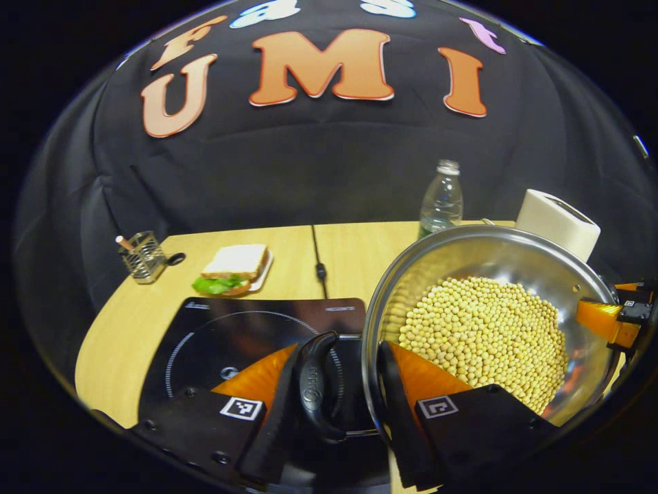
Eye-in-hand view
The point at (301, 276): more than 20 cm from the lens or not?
yes
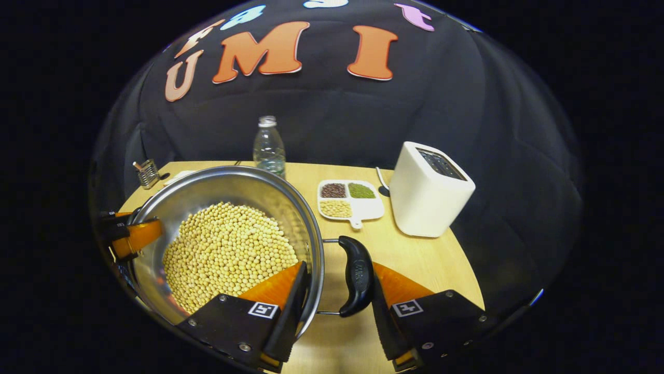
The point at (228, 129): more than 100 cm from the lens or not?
no
